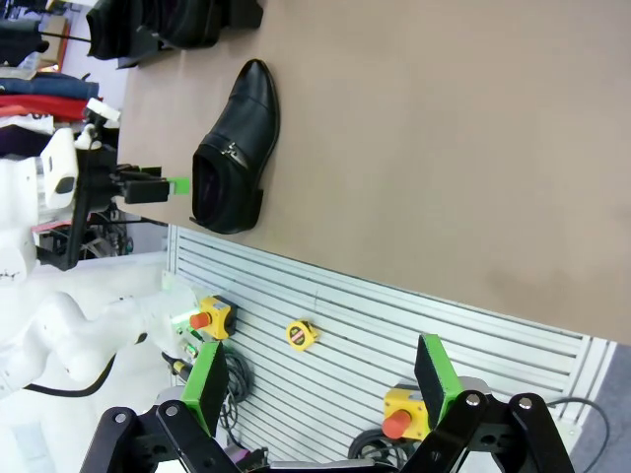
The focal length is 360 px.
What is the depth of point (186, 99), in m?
0.655
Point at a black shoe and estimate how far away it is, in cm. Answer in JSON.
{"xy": [231, 157], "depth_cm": 48.4}
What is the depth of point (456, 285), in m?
0.394
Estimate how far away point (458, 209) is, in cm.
38.5
